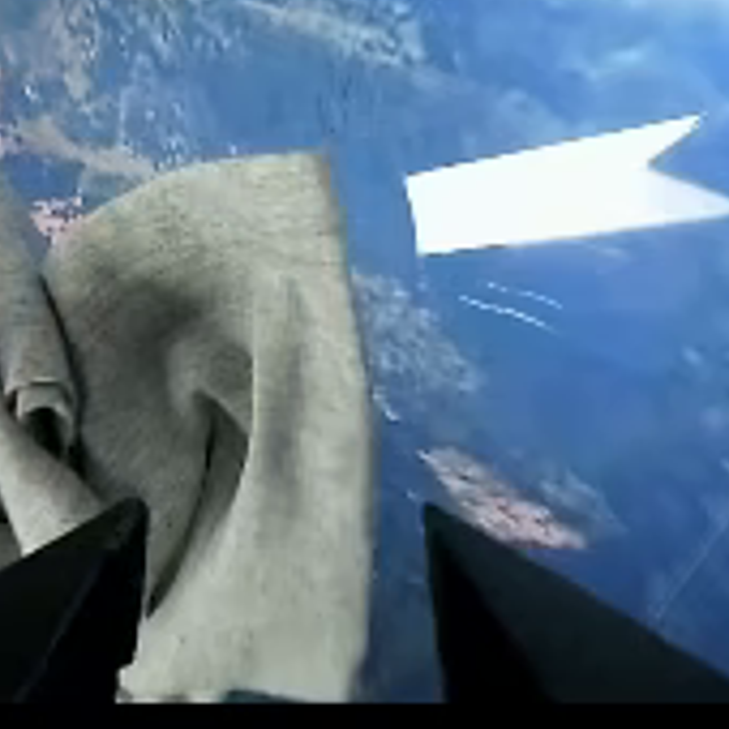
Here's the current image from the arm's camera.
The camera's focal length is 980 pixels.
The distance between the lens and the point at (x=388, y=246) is 247 mm.
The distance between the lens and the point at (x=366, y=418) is 265 mm.
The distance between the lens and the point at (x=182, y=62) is 266 mm.
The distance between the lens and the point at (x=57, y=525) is 241 mm.
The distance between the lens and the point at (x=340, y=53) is 239 mm.
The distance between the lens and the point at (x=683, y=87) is 198 mm.
